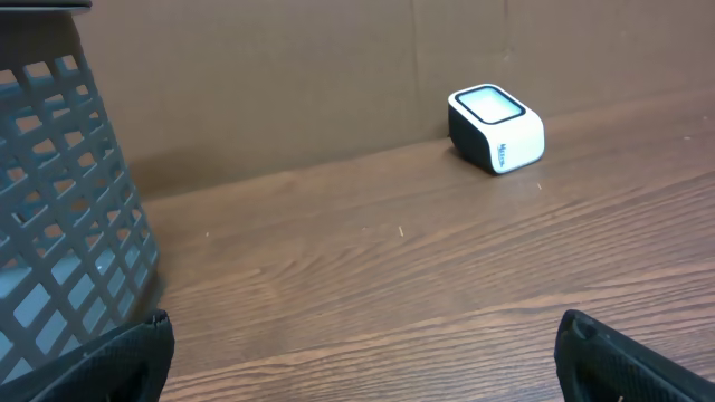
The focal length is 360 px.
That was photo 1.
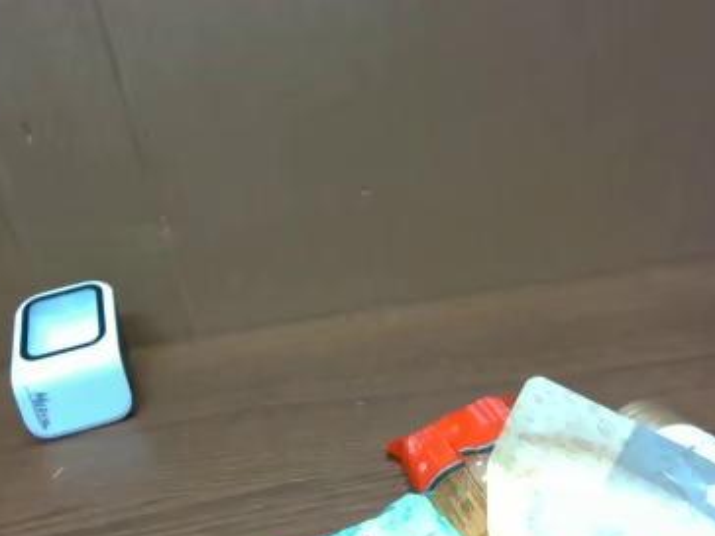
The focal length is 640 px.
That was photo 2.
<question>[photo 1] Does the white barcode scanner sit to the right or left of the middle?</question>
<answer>right</answer>
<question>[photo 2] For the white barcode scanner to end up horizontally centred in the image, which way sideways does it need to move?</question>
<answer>right</answer>
